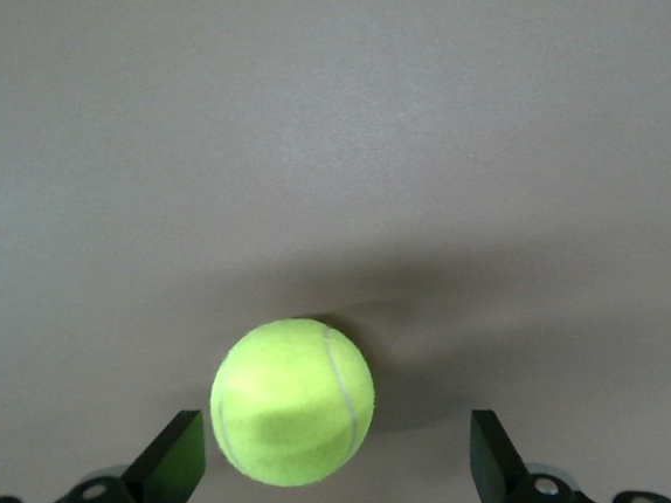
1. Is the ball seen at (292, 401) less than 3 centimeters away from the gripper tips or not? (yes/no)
Yes
